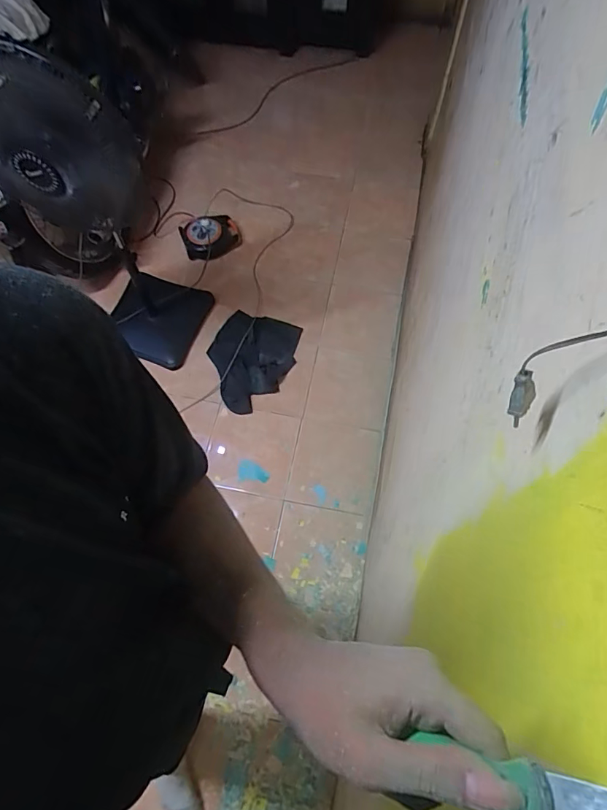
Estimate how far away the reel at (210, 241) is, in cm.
181.9
